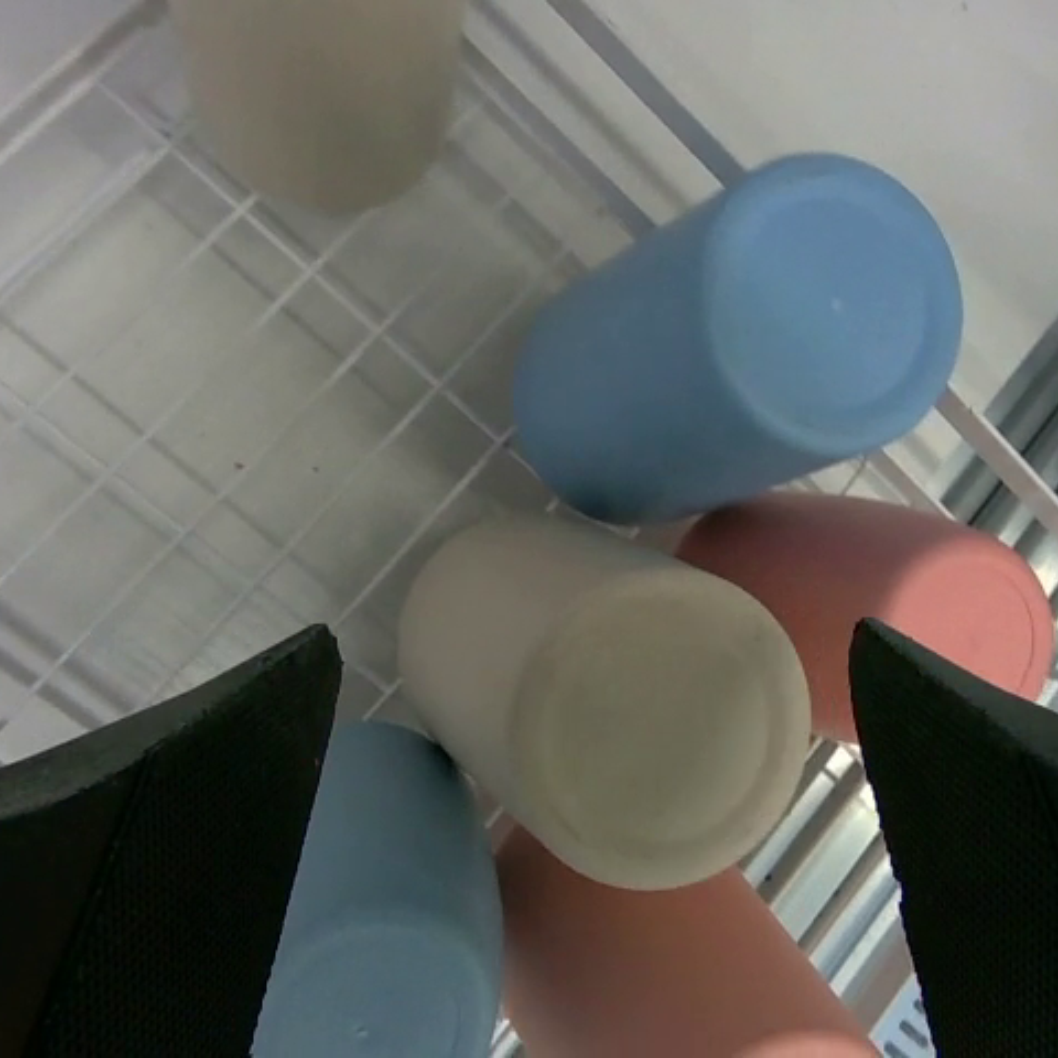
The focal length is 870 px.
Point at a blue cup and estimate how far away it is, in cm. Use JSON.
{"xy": [772, 336], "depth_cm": 16.5}
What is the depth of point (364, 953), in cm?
16.8
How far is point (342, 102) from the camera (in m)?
0.20
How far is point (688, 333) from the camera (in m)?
0.17
